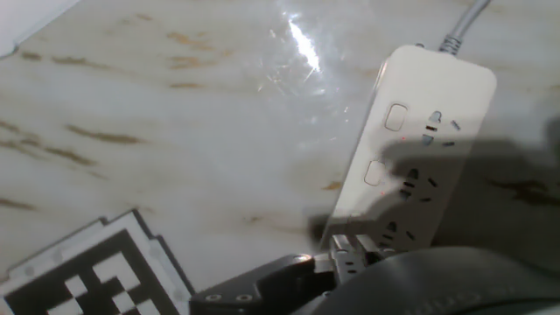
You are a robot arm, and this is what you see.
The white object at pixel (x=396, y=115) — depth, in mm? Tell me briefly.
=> The white object at pixel (x=396, y=115) sits 280mm from the camera.
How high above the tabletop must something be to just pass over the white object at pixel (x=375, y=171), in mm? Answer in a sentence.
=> The top of the white object at pixel (x=375, y=171) is 27mm above the tabletop.
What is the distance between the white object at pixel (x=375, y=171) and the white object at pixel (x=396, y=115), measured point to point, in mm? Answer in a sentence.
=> The estimated distance from the white object at pixel (x=396, y=115) to the white object at pixel (x=375, y=171) is 42mm.
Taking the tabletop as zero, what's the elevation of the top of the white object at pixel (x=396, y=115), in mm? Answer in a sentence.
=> Measured up from the tabletop, the highest point of the white object at pixel (x=396, y=115) is at 27mm.
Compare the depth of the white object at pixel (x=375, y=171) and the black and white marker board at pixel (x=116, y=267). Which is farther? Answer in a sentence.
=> Looking at the white object at pixel (x=375, y=171) and the black and white marker board at pixel (x=116, y=267), the one further back is the black and white marker board.
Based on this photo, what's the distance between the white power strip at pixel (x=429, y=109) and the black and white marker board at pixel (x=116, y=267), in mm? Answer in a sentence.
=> Going straight from the white power strip at pixel (x=429, y=109) to the black and white marker board at pixel (x=116, y=267) covers 293mm.
